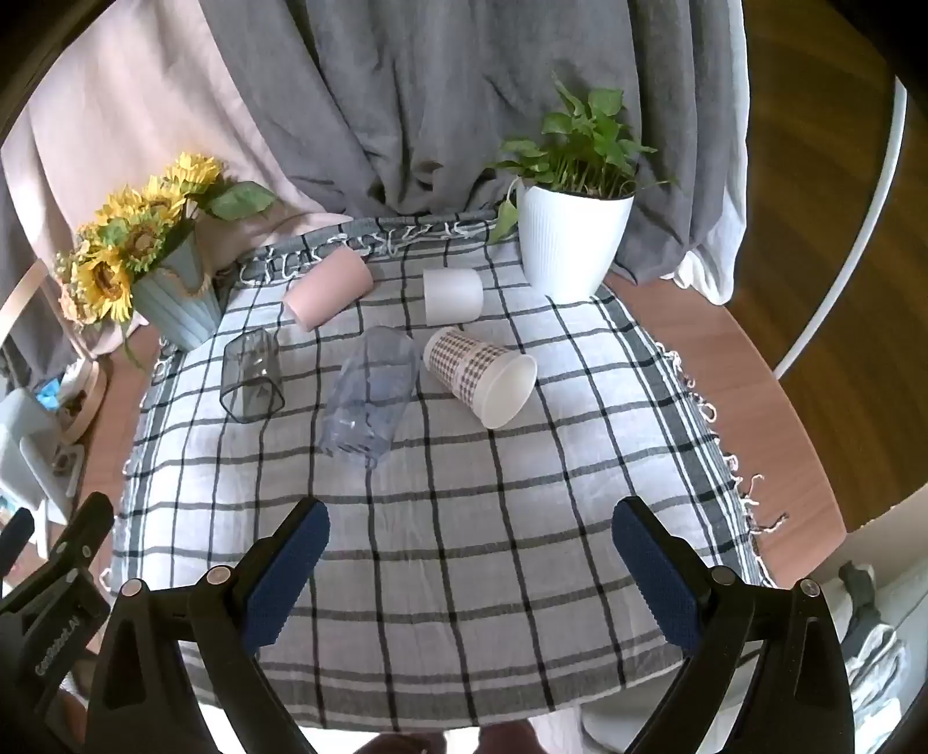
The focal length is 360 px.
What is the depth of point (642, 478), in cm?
29.8
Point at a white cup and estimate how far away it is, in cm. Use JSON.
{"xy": [453, 296], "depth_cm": 37.8}
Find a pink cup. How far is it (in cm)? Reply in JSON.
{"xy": [329, 289], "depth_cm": 40.0}
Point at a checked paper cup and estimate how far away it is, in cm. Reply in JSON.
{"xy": [482, 374], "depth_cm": 29.6}
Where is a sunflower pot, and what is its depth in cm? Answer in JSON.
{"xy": [174, 296], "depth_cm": 34.5}
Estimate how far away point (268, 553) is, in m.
0.073
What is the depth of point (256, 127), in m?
0.360
